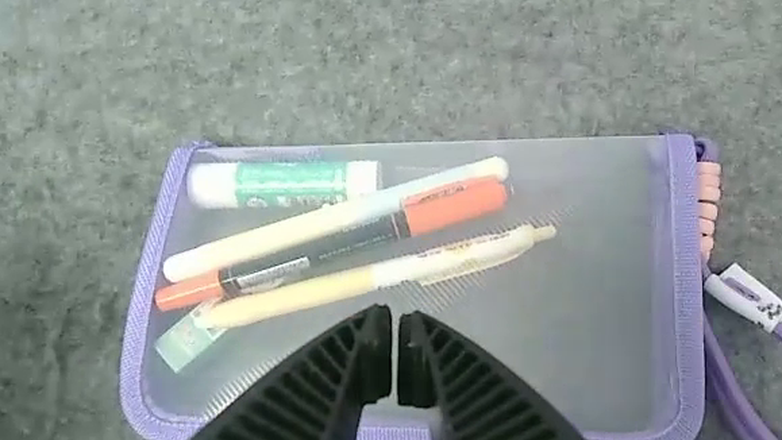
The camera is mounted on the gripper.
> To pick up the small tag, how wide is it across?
Width-wise, the small tag comes in at 1.6 cm.
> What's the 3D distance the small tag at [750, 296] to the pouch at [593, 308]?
Between the small tag and the pouch, the distance is 6.0 cm.
